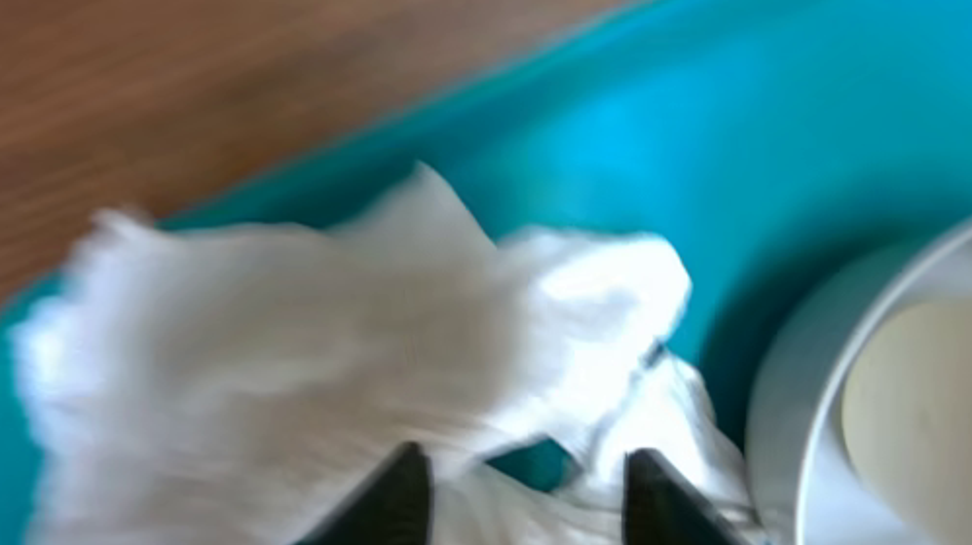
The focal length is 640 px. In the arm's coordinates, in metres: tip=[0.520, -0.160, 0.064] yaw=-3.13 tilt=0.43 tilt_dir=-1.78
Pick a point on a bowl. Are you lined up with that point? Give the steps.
Bowl: at (805, 425)
Going straight down, the gripper lands at: (509, 414)
Gap right in the picture ≈ 0.057 m
Gap up in the picture ≈ -0.002 m
Picture right, in the arm's axes = (cos(yaw), sin(yaw)) = (cos(-3.13), sin(-3.13)) = (-1.000, -0.012)
Picture up, in the arm's axes = (-sin(yaw), cos(yaw)) = (0.012, -1.000)
Move = gap right × picture right + gap up × picture up = 0.057 × (-1.000, -0.012) + (-0.002) × (0.012, -1.000) = (-0.057, 0.001) m
New position = tip + move = (0.520, -0.160) + (-0.057, 0.001) = (0.463, -0.159) m
Distance to move = √((-0.057)² + 0.001²) = 0.057 m
Lined up (within 0.02 m)? 0.057 ≥ 0.02, so no
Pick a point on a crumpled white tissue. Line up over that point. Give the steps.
Crumpled white tissue: at (277, 366)
Going straight down, the gripper lands at: (509, 414)
Gap right in the picture ≈ -0.047 m
Gap up in the picture ≈ 0.009 m
Picture right, in the arm's axes = (cos(yaw), sin(yaw)) = (cos(-3.13), sin(-3.13)) = (-1.000, -0.012)
Picture up, in the arm's axes = (-sin(yaw), cos(yaw)) = (0.012, -1.000)
Move = gap right × picture right + gap up × picture up = -0.047 × (-1.000, -0.012) + 0.009 × (0.012, -1.000) = (0.047, -0.008) m
New position = tip + move = (0.520, -0.160) + (0.047, -0.008) = (0.567, -0.168) m
Distance to move = √(0.047² + (-0.008)²) = 0.048 m
Already lined up (within 0.02 m)? 0.048 ≥ 0.02, so no
